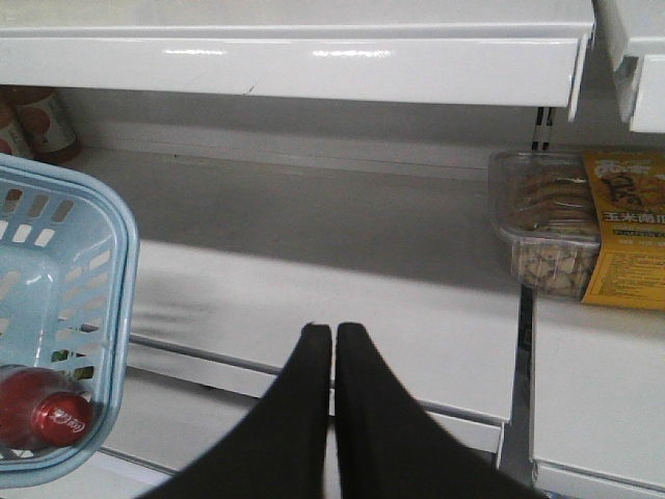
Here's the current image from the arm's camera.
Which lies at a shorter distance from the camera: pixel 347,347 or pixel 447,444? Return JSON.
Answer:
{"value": "pixel 447,444"}
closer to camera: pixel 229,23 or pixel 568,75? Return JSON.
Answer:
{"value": "pixel 568,75"}
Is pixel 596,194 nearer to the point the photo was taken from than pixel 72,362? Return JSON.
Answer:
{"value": false}
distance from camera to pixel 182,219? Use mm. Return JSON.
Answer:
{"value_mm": 680}
